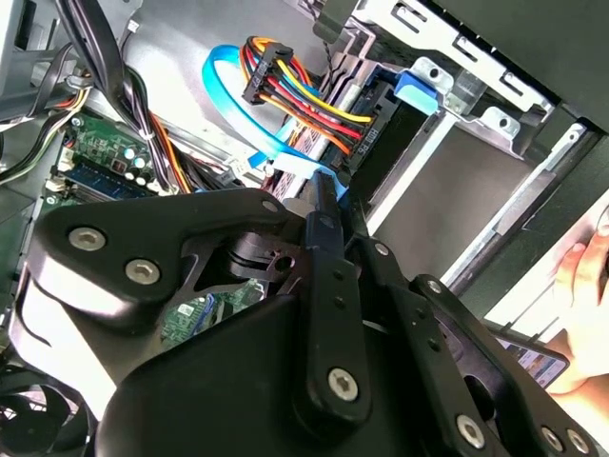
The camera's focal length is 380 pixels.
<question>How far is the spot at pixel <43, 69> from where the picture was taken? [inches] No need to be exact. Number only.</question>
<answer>8</answer>
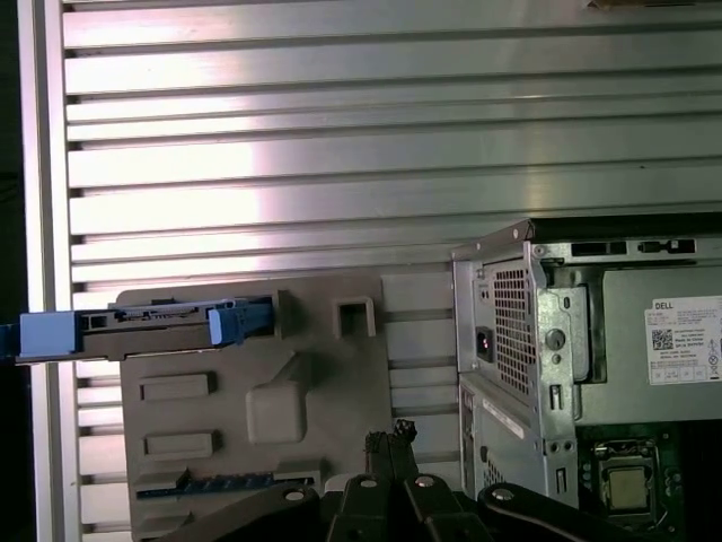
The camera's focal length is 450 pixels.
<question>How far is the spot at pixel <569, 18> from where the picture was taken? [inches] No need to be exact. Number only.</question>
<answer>15</answer>
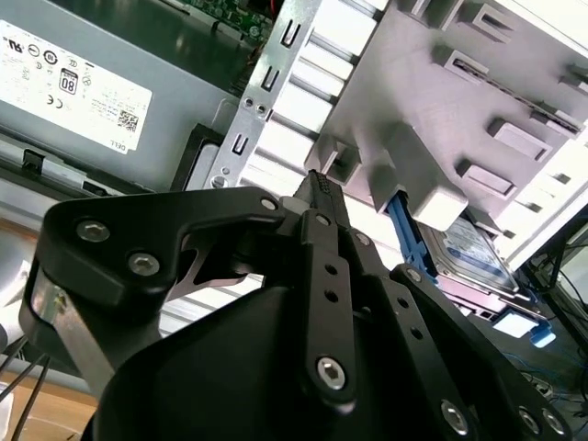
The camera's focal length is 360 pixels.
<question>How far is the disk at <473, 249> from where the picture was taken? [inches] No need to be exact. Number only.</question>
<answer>12</answer>
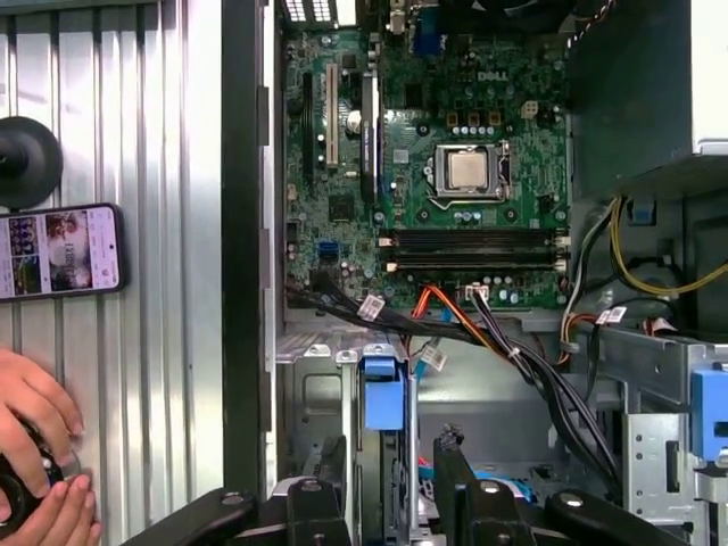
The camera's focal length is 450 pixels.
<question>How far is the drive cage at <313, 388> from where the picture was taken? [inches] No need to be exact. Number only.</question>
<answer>16</answer>
